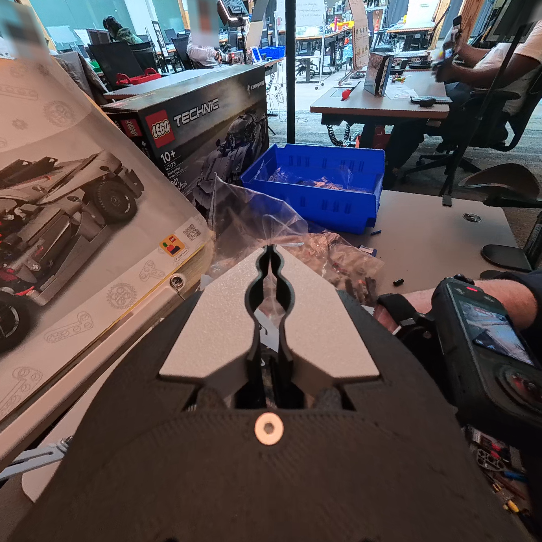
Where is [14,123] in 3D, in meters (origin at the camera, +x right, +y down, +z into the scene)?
(-0.188, -0.108, 0.167)

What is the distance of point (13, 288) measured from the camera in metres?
0.144

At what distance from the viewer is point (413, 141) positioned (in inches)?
61.14

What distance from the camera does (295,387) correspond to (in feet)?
0.901

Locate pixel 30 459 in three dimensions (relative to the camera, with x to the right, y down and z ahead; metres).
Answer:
(-0.215, 0.169, 0.204)

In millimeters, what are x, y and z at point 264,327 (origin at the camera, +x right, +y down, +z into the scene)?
(-9, 74, 298)

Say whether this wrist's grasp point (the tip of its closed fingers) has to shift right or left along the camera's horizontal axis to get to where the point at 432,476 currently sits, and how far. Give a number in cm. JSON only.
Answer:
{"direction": "right", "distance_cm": 3.0}

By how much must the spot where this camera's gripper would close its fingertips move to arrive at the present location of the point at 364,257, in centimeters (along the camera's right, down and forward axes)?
(16.8, -0.9, 25.8)

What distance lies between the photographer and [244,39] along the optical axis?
8.188ft

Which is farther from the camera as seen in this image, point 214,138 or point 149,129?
point 214,138

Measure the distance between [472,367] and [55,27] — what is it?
18.706 feet

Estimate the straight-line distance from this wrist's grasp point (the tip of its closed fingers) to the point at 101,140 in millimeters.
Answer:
175

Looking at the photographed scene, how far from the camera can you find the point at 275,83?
373.8 cm

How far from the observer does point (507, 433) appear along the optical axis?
11.0 cm

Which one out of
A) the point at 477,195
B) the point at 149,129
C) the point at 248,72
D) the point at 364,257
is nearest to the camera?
the point at 149,129

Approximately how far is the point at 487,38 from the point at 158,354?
188.3 centimetres

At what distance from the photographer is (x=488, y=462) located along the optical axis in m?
0.231

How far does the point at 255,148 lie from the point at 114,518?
2.104 ft

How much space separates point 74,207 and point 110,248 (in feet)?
0.128

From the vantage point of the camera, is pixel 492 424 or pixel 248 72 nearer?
pixel 492 424

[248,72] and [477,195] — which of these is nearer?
[248,72]

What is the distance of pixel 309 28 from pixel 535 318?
20.521 feet

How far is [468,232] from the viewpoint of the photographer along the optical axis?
473mm

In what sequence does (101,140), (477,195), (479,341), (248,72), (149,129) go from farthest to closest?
1. (477,195)
2. (248,72)
3. (149,129)
4. (101,140)
5. (479,341)

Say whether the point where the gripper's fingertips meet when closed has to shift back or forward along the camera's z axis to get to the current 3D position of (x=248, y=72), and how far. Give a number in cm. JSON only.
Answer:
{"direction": "forward", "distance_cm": 31.9}

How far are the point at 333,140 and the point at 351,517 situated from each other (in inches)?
94.06

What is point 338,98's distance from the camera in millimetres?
1505
